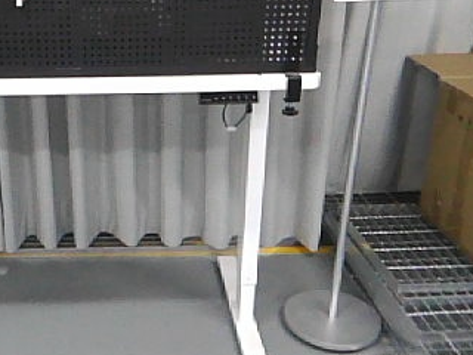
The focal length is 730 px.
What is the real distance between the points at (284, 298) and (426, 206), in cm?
54.6
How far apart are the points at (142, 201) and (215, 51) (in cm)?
98.2
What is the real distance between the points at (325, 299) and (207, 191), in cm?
52.9
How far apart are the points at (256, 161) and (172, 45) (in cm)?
49.7
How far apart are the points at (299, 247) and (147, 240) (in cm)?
52.1
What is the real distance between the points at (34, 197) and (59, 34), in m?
1.030
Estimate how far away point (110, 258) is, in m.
2.500
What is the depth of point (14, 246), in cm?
243.0
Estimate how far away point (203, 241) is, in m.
2.506
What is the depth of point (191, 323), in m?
2.193
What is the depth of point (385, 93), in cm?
242.8
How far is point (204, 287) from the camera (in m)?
2.352
